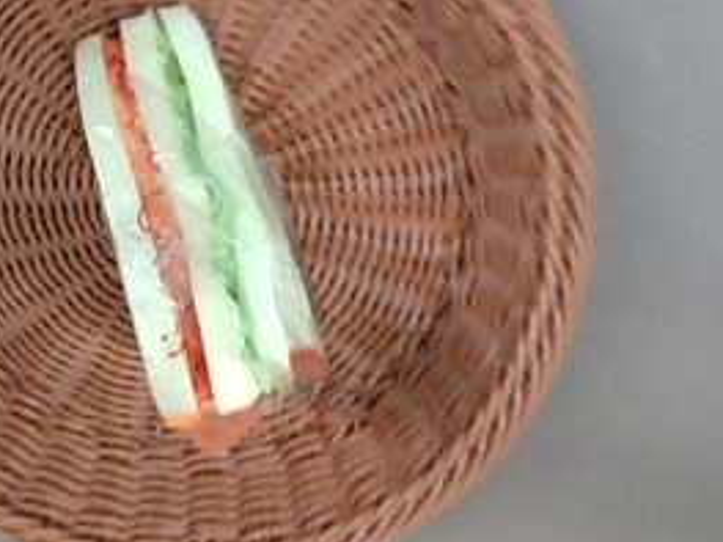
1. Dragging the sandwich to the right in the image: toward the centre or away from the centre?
Toward the centre.
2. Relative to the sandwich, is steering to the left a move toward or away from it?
Toward.
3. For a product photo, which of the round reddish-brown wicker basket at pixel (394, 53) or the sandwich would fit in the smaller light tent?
The sandwich.
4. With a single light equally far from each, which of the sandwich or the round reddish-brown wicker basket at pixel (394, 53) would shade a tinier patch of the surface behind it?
The sandwich.
